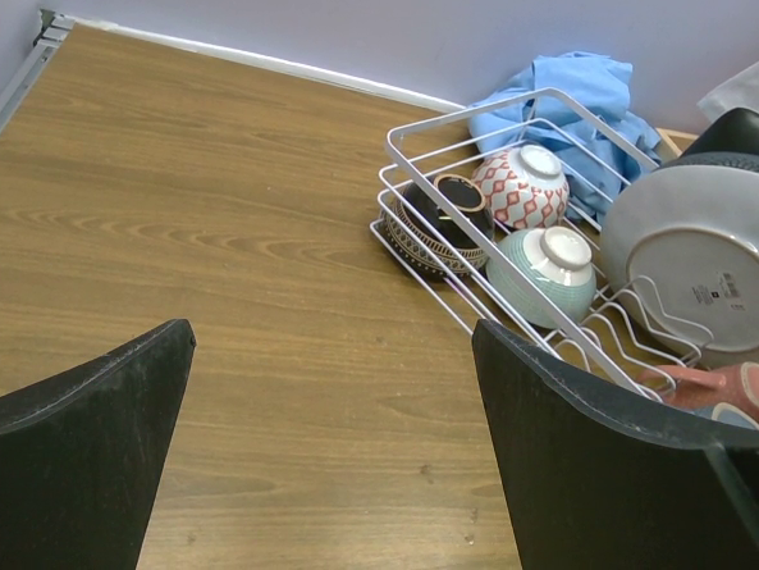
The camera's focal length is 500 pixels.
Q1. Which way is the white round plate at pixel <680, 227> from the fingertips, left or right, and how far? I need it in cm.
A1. right: 27.9 cm

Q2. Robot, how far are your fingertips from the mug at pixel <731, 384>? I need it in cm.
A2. approx. 37.2 cm

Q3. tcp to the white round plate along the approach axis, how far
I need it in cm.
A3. approx. 21.0 cm

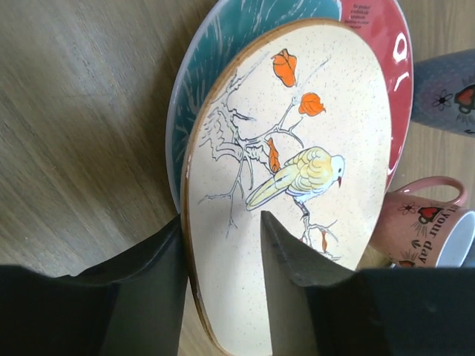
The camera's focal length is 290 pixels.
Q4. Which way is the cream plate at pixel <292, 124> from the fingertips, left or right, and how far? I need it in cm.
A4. right: 3.4 cm

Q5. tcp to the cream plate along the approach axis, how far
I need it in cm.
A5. approx. 3.8 cm

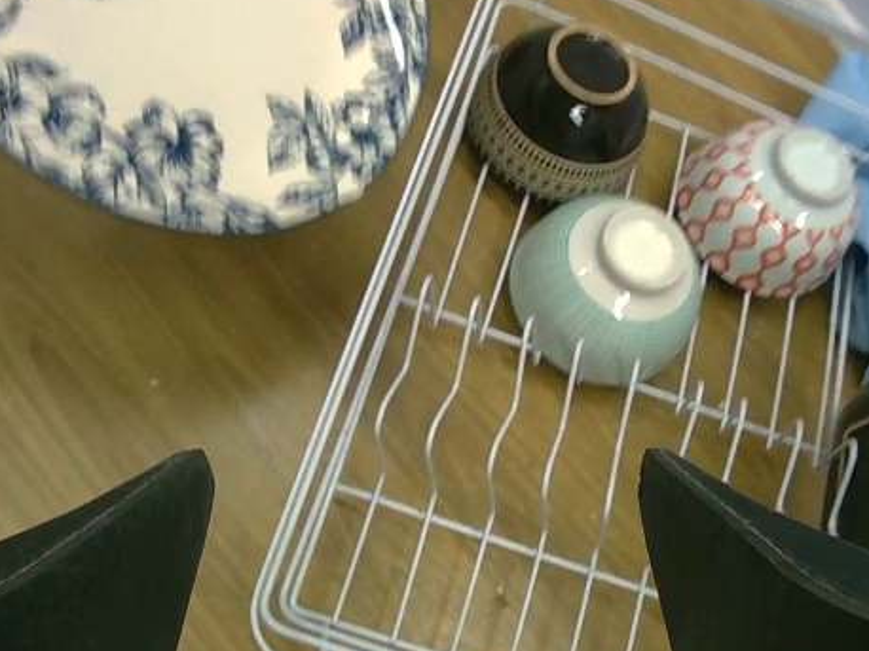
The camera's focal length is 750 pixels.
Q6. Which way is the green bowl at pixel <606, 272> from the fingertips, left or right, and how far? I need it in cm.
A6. right: 8.6 cm

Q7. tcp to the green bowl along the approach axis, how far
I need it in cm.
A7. approx. 20.1 cm

